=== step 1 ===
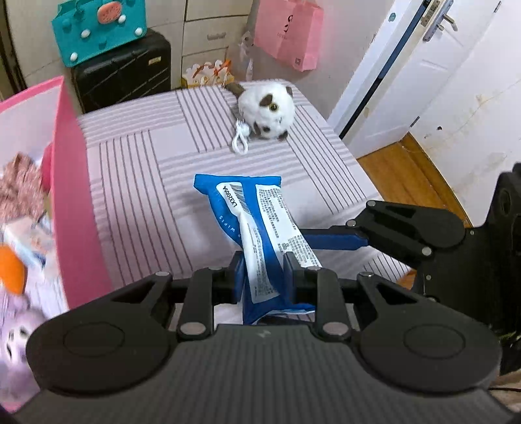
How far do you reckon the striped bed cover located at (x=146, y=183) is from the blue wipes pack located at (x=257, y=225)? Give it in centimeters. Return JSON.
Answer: {"value_cm": 15.1}
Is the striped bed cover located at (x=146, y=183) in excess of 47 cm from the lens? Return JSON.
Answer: {"value": false}
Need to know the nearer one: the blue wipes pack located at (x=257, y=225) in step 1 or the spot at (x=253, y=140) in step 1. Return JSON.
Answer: {"value": "blue wipes pack located at (x=257, y=225) in step 1"}
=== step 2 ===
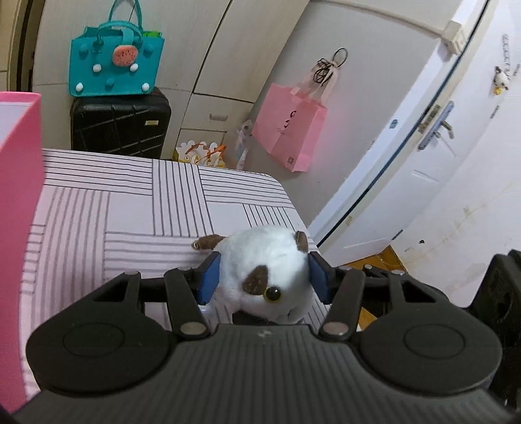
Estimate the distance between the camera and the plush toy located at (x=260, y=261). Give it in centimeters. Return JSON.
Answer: {"value_cm": 13.6}
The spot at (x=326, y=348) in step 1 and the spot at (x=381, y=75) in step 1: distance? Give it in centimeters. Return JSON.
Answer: {"value_cm": 94.2}
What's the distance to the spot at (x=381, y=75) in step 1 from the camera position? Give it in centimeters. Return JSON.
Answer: {"value_cm": 72.9}
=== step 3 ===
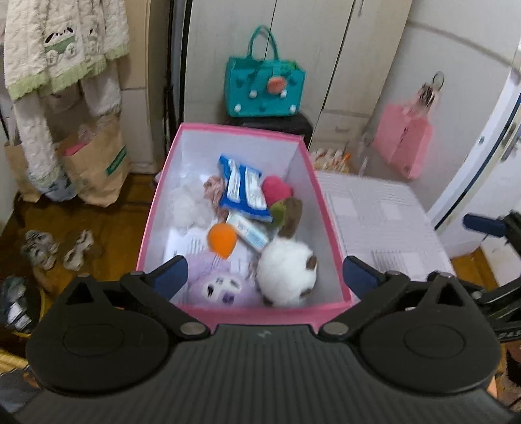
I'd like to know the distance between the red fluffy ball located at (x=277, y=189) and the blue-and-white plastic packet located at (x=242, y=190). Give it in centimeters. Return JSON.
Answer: {"value_cm": 6.2}
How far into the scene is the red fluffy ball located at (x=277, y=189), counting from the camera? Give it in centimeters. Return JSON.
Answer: {"value_cm": 39.6}
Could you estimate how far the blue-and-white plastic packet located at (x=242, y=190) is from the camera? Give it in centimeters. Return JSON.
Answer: {"value_cm": 36.4}
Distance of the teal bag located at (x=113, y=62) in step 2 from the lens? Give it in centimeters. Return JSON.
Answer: {"value_cm": 49.8}
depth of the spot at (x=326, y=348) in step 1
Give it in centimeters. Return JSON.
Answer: {"value_cm": 4.8}
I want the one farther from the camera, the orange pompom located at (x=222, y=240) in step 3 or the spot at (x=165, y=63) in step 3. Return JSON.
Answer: {"value": "spot at (x=165, y=63) in step 3"}
